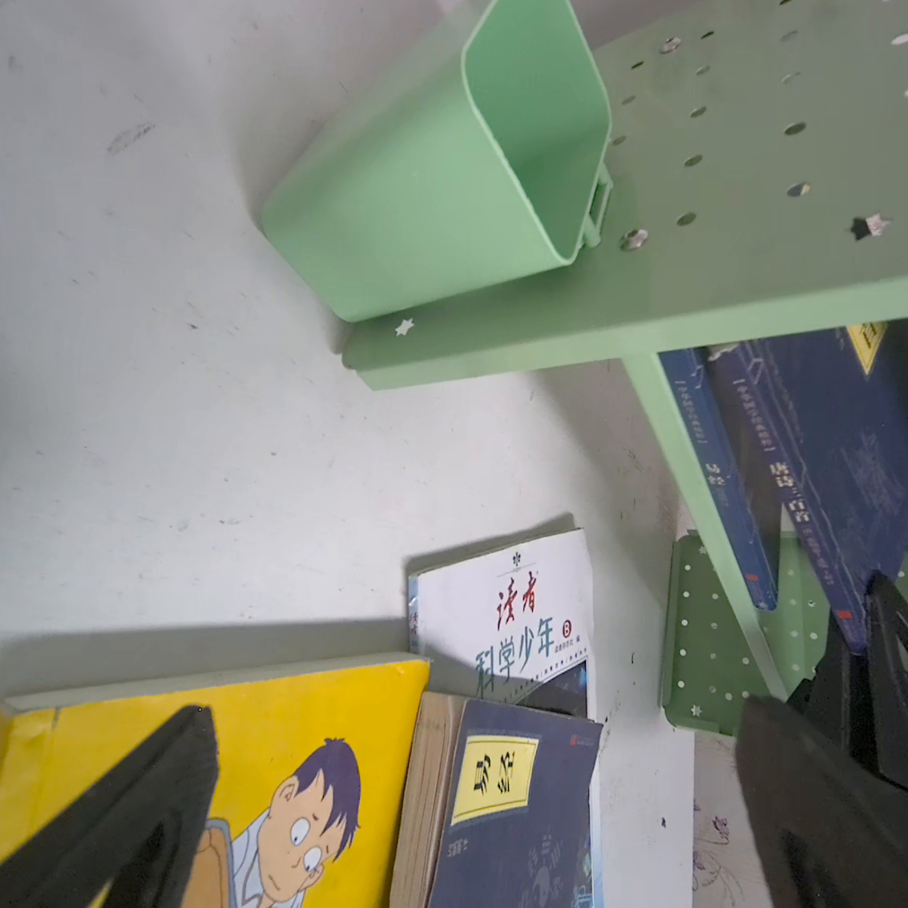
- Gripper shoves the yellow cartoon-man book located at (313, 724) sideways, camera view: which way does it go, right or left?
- Left
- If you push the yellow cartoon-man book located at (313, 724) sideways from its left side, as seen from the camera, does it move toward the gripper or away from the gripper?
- Toward the gripper
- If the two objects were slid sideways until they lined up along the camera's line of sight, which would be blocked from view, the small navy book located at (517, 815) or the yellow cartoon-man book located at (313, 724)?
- The small navy book
